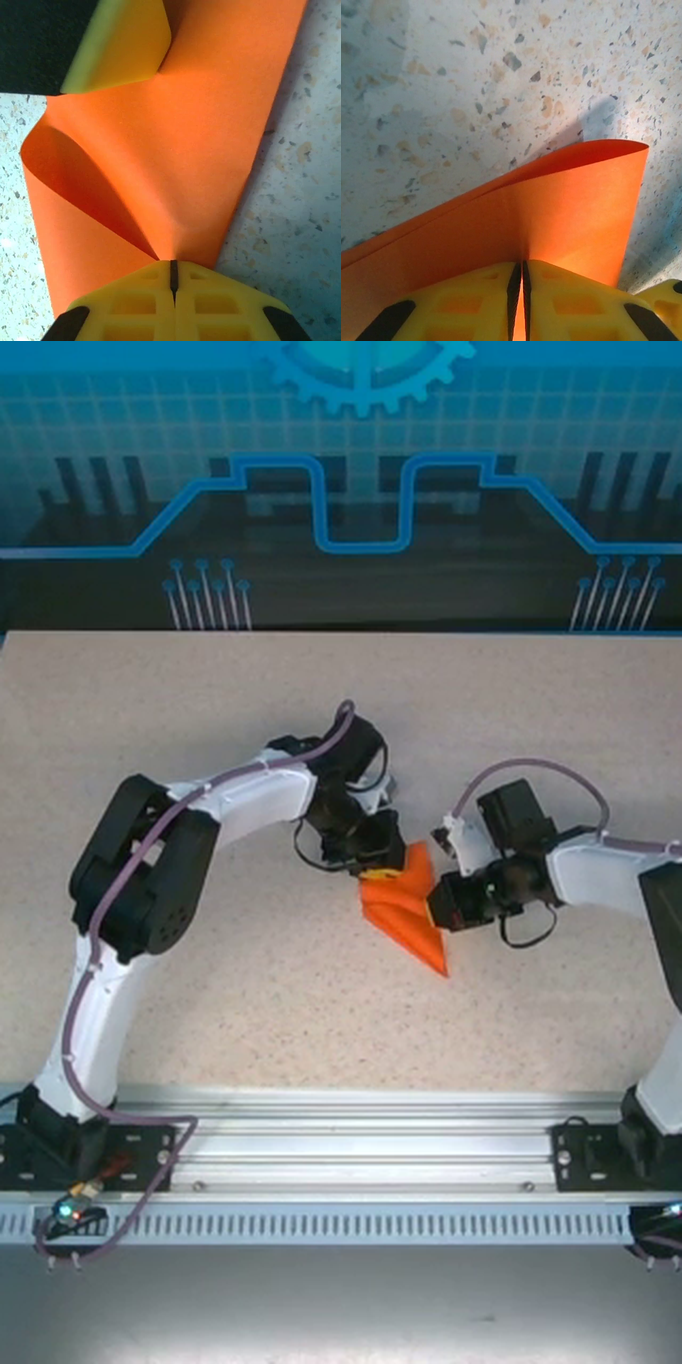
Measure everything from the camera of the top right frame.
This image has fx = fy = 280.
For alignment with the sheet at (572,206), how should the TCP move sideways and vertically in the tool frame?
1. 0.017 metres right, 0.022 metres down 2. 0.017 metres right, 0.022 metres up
2.
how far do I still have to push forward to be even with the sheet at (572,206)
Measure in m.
0.007 metres.
